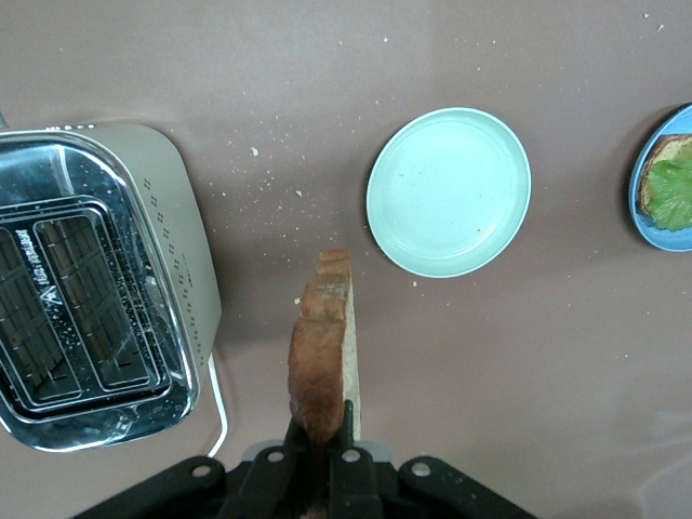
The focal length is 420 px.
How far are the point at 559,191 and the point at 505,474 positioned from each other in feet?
1.53

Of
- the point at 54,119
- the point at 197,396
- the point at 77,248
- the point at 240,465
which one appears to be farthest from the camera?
the point at 54,119

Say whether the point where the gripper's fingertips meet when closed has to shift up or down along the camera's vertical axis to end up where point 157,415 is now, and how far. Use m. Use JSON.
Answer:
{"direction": "down", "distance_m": 0.062}

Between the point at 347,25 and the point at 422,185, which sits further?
the point at 422,185

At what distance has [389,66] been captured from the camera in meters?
0.45

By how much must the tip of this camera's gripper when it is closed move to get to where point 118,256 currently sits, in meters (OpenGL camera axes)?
(-0.151, 0.067, -0.126)

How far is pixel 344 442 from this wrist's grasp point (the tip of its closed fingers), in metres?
0.04

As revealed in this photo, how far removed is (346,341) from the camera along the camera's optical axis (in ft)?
0.49

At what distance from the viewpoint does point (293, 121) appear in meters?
0.45

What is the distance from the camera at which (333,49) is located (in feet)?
1.41

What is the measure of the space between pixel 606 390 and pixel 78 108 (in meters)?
0.80

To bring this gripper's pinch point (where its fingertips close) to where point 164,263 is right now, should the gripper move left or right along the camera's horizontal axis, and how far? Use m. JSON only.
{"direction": "left", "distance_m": 0.127}

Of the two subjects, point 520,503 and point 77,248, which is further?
point 520,503

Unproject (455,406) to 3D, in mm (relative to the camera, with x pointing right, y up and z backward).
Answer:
(158, -211, -621)

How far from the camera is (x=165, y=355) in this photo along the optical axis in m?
0.33

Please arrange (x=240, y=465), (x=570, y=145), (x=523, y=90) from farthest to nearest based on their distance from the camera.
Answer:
(x=570, y=145)
(x=523, y=90)
(x=240, y=465)

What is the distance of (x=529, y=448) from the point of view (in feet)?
2.22

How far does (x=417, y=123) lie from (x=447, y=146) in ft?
0.16

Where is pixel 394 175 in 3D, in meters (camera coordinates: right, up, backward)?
(0.051, 0.102, -0.481)

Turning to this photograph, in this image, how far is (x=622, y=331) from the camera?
0.62 m

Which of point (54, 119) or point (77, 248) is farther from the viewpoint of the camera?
point (54, 119)

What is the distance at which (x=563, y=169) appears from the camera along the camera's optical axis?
0.52 m

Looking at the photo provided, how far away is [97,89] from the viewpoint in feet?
1.34

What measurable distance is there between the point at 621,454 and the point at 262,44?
32.87 inches

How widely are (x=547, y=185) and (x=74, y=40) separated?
0.54 metres

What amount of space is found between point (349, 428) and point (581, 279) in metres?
0.55

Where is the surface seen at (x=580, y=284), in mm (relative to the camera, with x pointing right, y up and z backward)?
(322, -29, -581)
